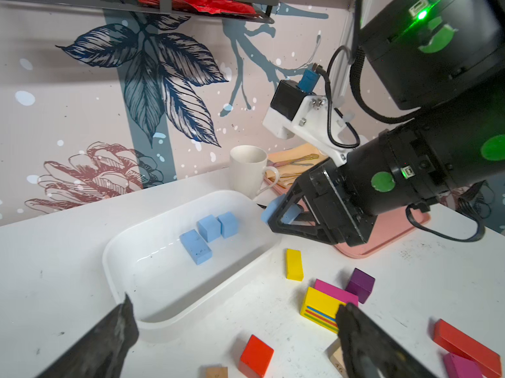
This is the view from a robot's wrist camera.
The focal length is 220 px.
Is the claim 'the white tray seen at [175, 291] is not on the right side of the photo' correct? Yes
If you cropped rows off the bottom of the photo one at a time, which of the red block seen at [257, 353] or the blue block seen at [193, 242] would disappear first? The red block
Which of the blue block seen at [193, 242] or the red block seen at [257, 353] could a straight wire from the camera reach using the shorter length? The red block
In a left-to-right mirrored copy of this picture, which half holds the part of the white tray seen at [175, 291]: right or left? Right
